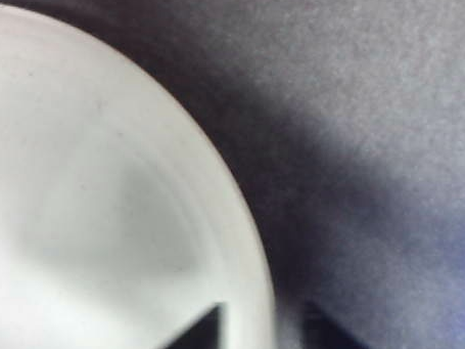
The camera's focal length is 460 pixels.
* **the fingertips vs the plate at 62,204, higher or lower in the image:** lower
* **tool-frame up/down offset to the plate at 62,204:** up: 2.4 centimetres
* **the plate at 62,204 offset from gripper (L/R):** left: 6.6 centimetres
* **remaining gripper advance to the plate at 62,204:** 3.1 centimetres
